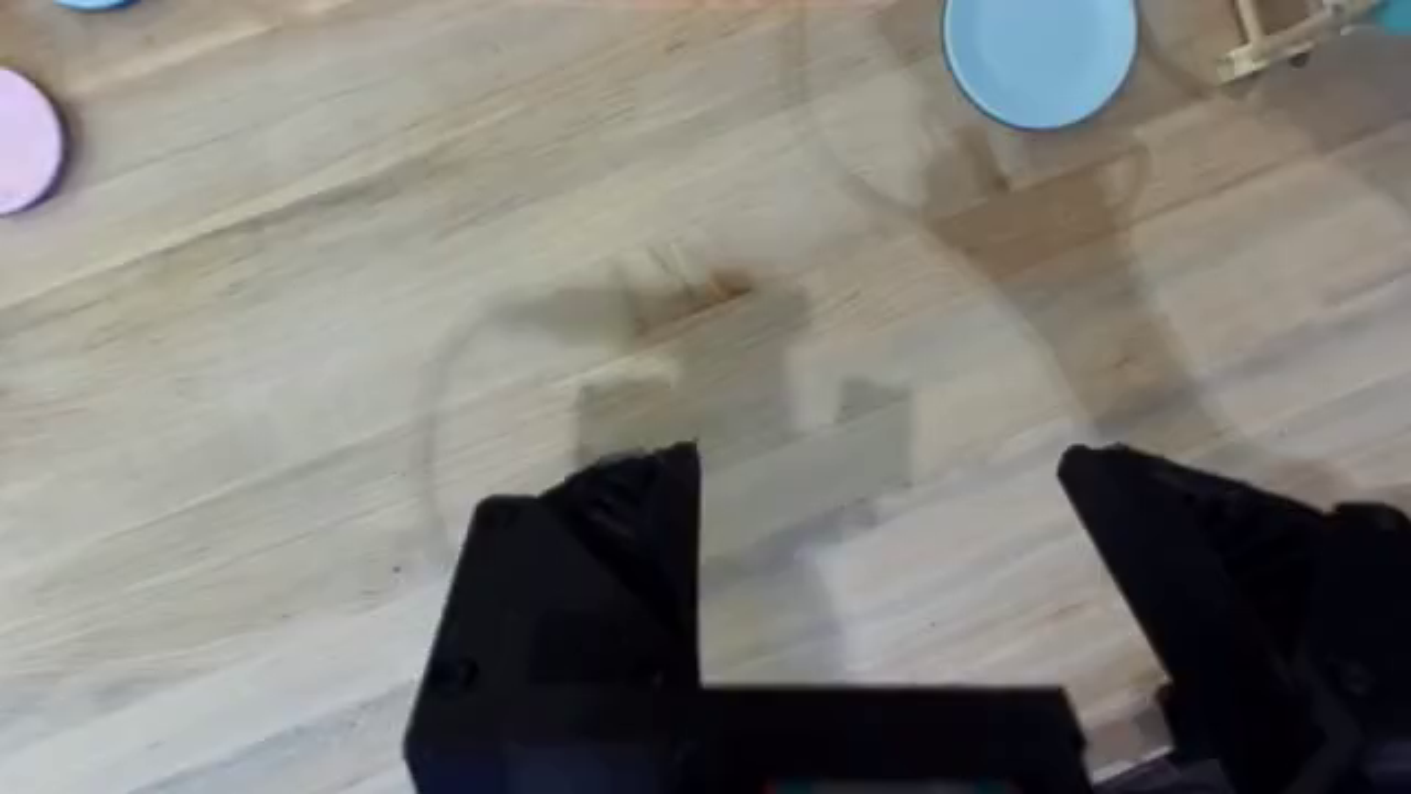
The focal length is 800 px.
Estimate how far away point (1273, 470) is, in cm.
49.5
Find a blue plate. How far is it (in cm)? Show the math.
Position in the image: (1041, 54)
Edges: (949, 65), (1129, 65)
Size in pixels = 1129 − 949 = 180 px
Actual size ≈ 10.8 cm
Distance from the camera = focal length × actual size ÷ size in pixels = 800 × 10.8 ÷ 180 = 48.0 cm
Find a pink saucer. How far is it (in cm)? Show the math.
Position in the image: (31, 131)
Edges: (31, 84), (31, 204)
Size in pixels = 204 − 84 = 120 px
Actual size ≈ 6.3 cm
Distance from the camera = focal length × actual size ÷ size in pixels = 800 × 6.3 ÷ 120 = 42.0 cm
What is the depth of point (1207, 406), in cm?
49.1
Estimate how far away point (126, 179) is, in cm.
44.3
